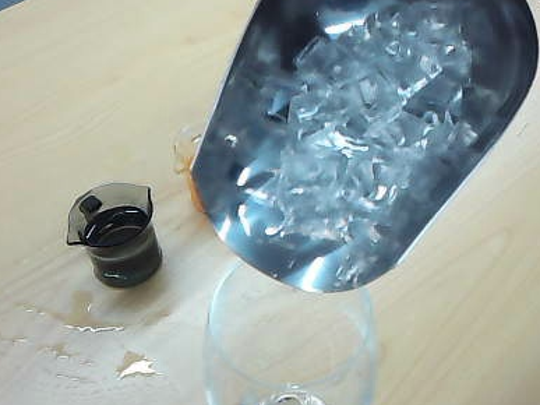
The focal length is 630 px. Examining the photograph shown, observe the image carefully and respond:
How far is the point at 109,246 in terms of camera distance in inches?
18.08

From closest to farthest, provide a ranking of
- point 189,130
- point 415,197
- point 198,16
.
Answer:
point 415,197 → point 189,130 → point 198,16

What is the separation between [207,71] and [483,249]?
0.334 metres

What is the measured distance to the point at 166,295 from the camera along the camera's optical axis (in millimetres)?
492

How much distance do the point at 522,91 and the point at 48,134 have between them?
0.471 metres

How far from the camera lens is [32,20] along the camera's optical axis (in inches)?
28.70

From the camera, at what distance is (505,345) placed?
0.452 m

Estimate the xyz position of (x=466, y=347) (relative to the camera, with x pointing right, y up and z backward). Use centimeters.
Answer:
(14.2, -10.4, -45.4)

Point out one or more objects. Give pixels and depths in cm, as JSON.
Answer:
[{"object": "steel ice scoop", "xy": [376, 111], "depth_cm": 26.3}]

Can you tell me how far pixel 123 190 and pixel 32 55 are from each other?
0.931ft

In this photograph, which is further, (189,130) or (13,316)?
(189,130)

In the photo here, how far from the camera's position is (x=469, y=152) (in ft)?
0.821

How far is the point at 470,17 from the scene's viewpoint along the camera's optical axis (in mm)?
270

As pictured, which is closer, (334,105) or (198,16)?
(334,105)

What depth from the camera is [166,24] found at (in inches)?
28.23

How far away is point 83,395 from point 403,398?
8.57 inches

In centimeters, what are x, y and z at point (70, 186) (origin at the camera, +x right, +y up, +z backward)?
(-17.3, 1.4, -56.8)

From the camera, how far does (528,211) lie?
0.527 metres
